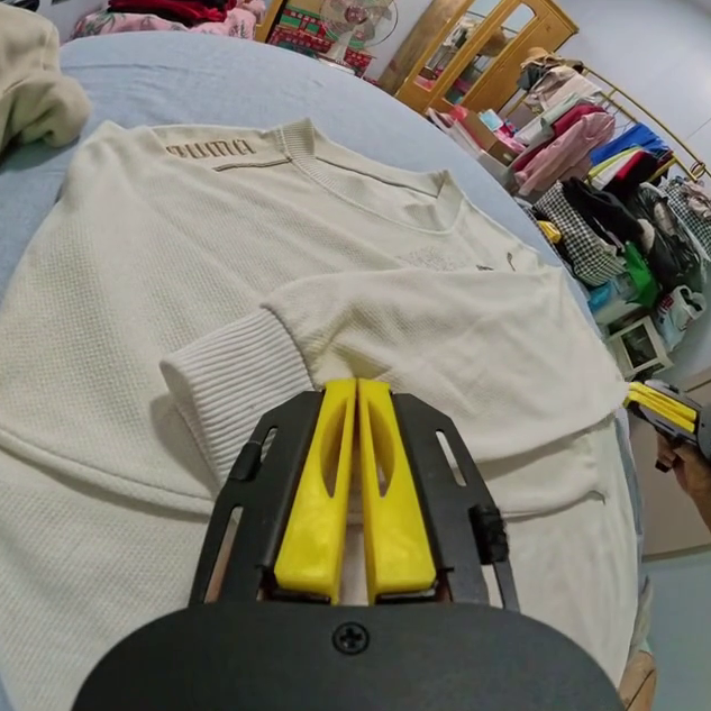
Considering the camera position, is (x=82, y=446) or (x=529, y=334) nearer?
(x=82, y=446)

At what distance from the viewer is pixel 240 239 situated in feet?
0.650

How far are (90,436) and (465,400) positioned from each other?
0.229m

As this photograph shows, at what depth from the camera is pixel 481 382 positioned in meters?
0.240

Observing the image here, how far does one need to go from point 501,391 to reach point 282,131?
0.312 meters

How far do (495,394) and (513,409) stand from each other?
0.022 metres

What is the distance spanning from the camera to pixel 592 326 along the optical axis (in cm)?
46.7

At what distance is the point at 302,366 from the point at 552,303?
0.396 meters

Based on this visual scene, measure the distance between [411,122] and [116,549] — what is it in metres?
0.708

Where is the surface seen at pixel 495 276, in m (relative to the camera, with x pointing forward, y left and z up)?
(0.346, -0.162, 0.094)

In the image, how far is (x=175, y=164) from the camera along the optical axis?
0.202m

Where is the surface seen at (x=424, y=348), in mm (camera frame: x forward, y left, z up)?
(227, -49, 5)

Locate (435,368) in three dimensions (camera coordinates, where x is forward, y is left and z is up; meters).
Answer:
(0.223, -0.057, -0.009)

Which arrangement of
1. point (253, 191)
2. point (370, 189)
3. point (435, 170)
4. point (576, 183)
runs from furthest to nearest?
point (576, 183) > point (435, 170) > point (370, 189) > point (253, 191)

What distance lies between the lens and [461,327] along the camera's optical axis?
10.26 inches

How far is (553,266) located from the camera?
1.518 ft

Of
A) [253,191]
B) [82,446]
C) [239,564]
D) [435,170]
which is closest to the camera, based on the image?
[239,564]

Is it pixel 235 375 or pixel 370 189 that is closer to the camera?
pixel 235 375

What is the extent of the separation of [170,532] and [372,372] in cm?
13.8

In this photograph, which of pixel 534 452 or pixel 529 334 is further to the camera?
pixel 529 334

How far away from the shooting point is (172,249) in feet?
0.558

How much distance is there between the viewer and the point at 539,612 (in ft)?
0.571

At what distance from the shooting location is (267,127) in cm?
29.4
